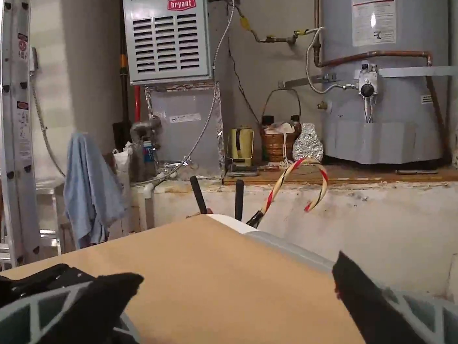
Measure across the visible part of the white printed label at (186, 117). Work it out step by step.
Real size ≈ 15.6 cm
Edges: (169, 119), (201, 116)
Apparent size = √((201 − 169)² + (119 − 116)²) = 32 px
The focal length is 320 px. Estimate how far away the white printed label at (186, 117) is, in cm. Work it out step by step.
Distance = focal length × real size / apparent size = 320 × 15.6 / 32 = 156.0 cm
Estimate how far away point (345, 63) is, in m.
1.41
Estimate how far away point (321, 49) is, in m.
1.54
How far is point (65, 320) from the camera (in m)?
0.08
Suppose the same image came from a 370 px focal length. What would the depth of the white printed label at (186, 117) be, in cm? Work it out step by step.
Distance = focal length × real size / apparent size = 370 × 15.6 / 32 = 180.4 cm
